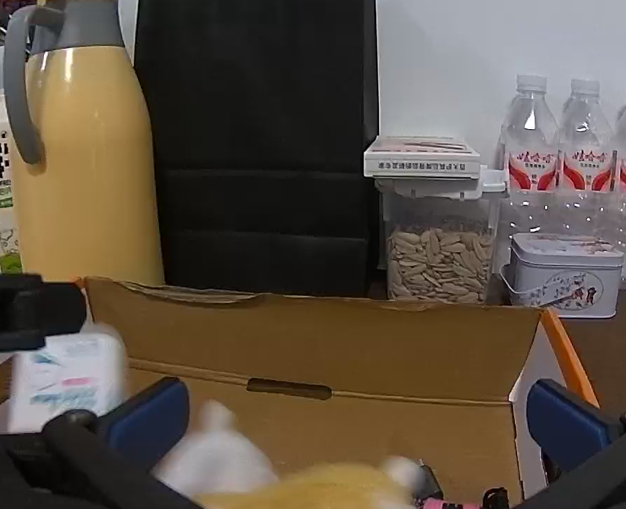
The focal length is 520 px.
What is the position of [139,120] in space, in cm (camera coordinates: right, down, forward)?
(-15.3, -11.6, 42.6)

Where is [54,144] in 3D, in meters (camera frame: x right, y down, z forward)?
(-0.210, -0.088, 0.375)

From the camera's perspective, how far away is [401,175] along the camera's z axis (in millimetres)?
419

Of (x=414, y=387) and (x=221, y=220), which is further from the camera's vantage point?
(x=221, y=220)

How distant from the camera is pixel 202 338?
351 mm

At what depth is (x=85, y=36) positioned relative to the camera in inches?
15.15

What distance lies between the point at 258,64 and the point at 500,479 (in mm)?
406

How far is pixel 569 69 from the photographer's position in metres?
0.498

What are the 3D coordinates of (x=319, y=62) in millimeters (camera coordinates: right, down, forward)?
(4, -175, 452)

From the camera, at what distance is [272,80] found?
471 millimetres

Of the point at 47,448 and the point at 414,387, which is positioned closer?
the point at 47,448

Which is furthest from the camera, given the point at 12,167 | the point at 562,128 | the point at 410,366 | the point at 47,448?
the point at 562,128

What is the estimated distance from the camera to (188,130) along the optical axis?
51.1 centimetres

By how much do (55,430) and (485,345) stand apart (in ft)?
0.875

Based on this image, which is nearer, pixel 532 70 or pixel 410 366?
pixel 410 366

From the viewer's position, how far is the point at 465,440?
279mm

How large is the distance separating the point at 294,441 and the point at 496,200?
27.4 centimetres

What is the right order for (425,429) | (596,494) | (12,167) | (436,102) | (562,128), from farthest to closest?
(436,102) > (562,128) > (12,167) > (425,429) > (596,494)

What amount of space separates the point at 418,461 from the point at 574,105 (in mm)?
420

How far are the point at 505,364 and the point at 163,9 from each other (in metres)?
0.465

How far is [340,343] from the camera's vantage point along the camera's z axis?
0.324 meters

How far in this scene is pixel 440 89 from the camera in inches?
21.31

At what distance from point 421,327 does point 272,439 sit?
0.367ft
